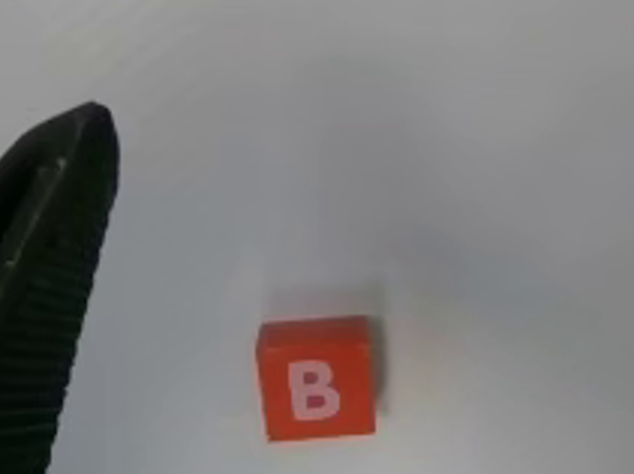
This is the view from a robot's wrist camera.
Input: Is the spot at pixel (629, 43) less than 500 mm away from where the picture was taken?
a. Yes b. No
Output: a.
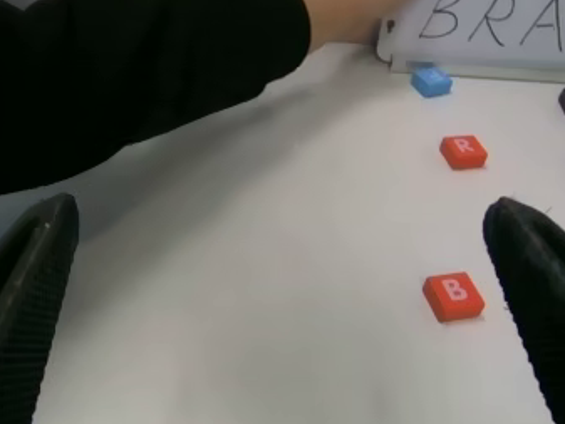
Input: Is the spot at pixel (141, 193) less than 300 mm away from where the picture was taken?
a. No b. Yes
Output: a.
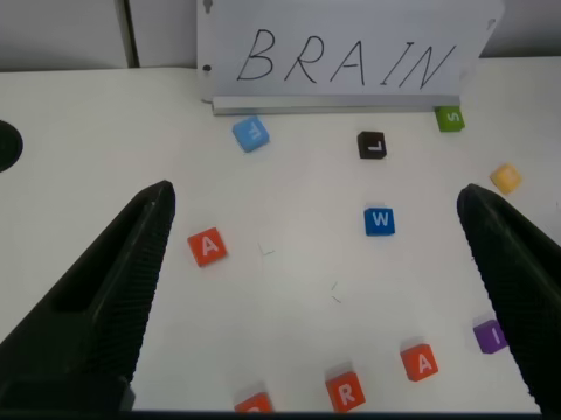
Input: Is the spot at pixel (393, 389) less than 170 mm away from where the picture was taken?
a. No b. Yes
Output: a.
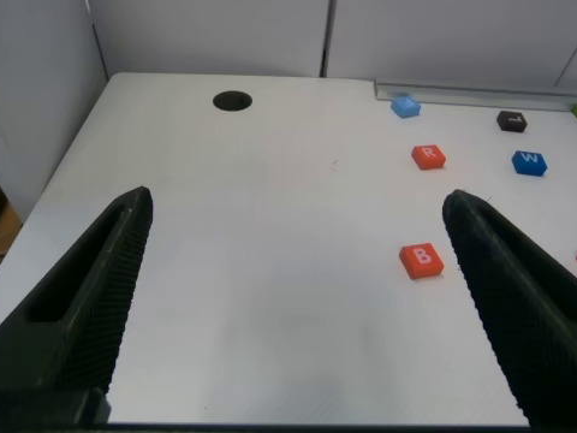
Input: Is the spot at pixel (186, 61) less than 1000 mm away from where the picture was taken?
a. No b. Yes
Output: b.
